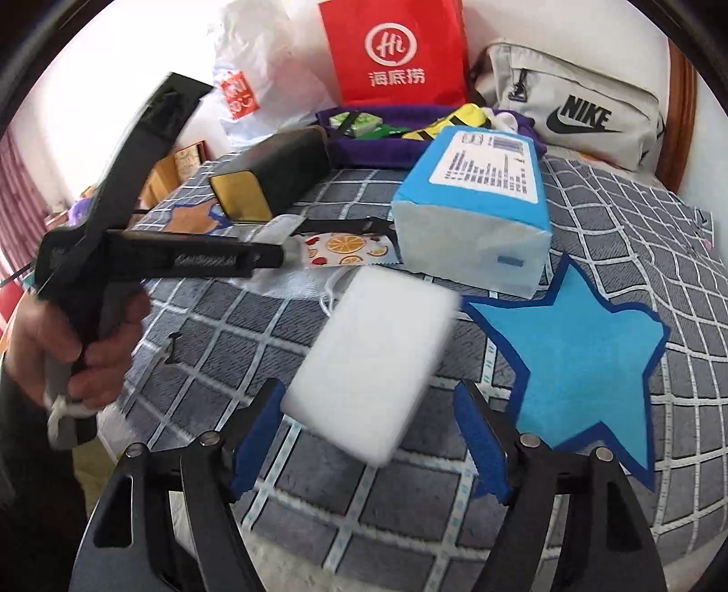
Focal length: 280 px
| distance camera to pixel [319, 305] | 17 cm |
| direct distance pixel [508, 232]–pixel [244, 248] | 14 cm |
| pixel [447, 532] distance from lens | 9 cm |
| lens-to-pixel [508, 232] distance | 13 cm |
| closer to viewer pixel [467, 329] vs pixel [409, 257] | pixel [467, 329] |
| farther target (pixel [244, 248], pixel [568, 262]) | pixel [568, 262] |
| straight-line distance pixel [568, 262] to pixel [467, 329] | 11 cm |
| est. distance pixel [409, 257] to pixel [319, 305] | 6 cm |
